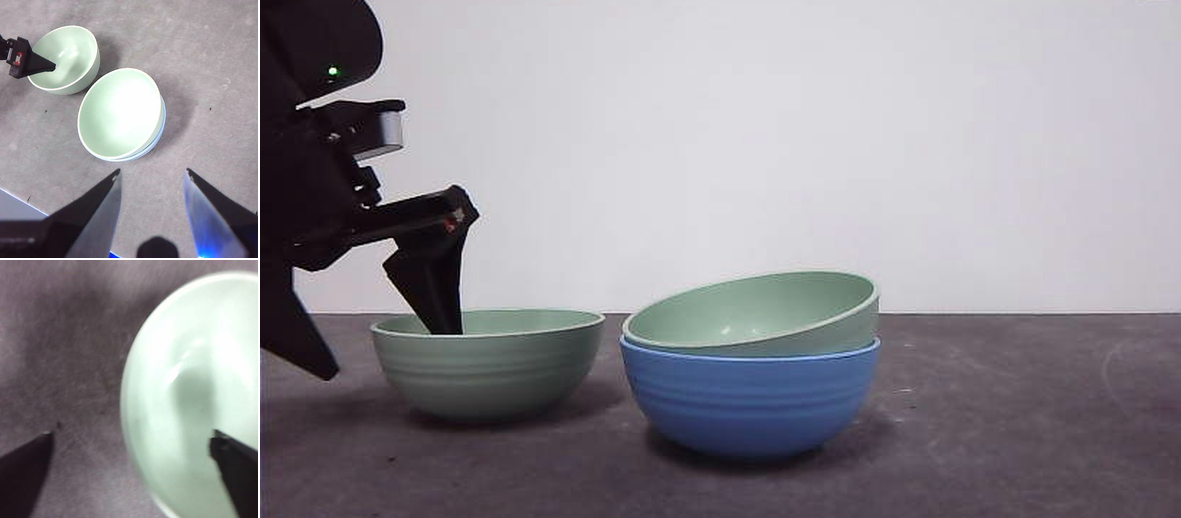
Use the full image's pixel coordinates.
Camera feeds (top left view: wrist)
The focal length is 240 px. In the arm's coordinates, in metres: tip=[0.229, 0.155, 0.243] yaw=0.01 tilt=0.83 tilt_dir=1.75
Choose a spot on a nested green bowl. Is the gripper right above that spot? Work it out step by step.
Nested green bowl: pixel (119, 113)
Spot straight below the gripper: (181, 217)
Offset right in the image: about -0.096 m
Offset up in the image: about 0.165 m
Image right, in the arm's axes = (cos(yaw), sin(yaw)) = (cos(0.01), sin(0.01)) = (1.000, 0.010)
Image up, in the arm's axes = (-sin(yaw), cos(yaw)) = (-0.010, 1.000)
Move = offset right * image right + offset up * image up = -0.096 * (1.000, 0.010) + 0.165 * (-0.010, 1.000) = (-0.098, 0.164) m
Target = tip + move = (0.229, 0.155) + (-0.098, 0.164) = (0.131, 0.319) m
Length of the move = sqrt((-0.098)^2 + 0.164^2) = 0.191 m
Lined up (within 0.02 m)? 0.191 >= 0.02, so no
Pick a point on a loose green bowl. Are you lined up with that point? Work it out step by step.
Loose green bowl: pixel (66, 60)
Spot straight below the gripper: (181, 217)
Offset right in the image: about -0.214 m
Offset up in the image: about 0.292 m
Image right, in the arm's axes = (cos(yaw), sin(yaw)) = (cos(0.01), sin(0.01)) = (1.000, 0.010)
Image up, in the arm's axes = (-sin(yaw), cos(yaw)) = (-0.010, 1.000)
Move = offset right * image right + offset up * image up = -0.214 * (1.000, 0.010) + 0.292 * (-0.010, 1.000) = (-0.217, 0.290) m
Target = tip + move = (0.229, 0.155) + (-0.217, 0.290) = (0.012, 0.445) m
Length of the move = sqrt((-0.217)^2 + 0.290^2) = 0.362 m
Lined up (within 0.02 m)? 0.362 >= 0.02, so no
